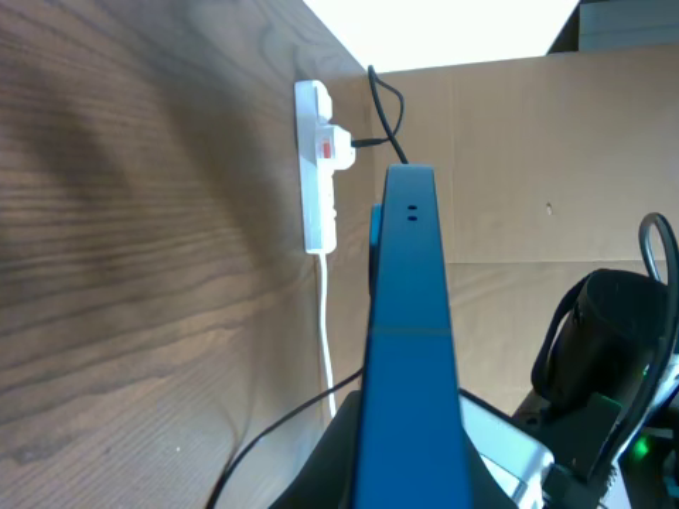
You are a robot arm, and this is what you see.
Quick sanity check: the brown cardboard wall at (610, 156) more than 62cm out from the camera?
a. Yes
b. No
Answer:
a
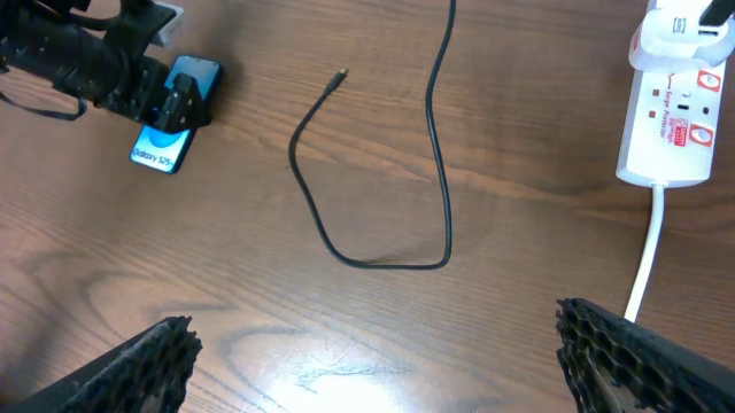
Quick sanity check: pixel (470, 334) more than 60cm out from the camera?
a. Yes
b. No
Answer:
b
